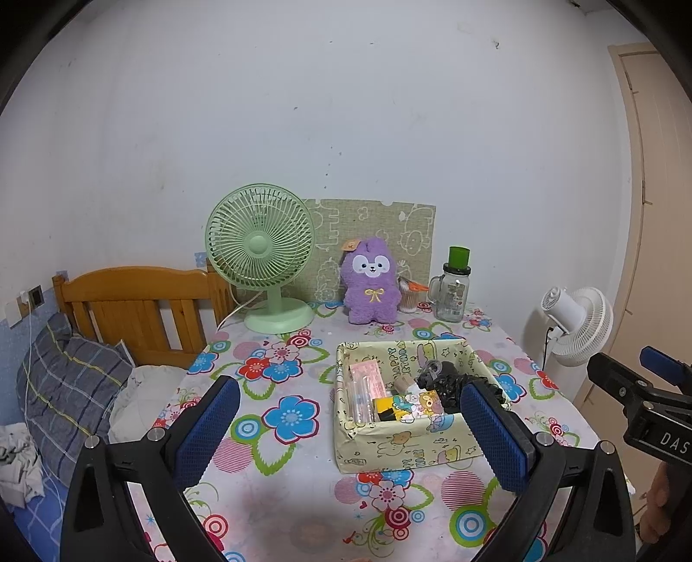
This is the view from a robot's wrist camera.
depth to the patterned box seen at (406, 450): 25 cm
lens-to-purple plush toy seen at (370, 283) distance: 63 cm
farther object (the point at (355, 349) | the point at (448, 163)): the point at (448, 163)
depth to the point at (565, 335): 67 cm
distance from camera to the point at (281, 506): 23 cm
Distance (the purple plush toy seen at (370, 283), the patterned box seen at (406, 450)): 43 cm
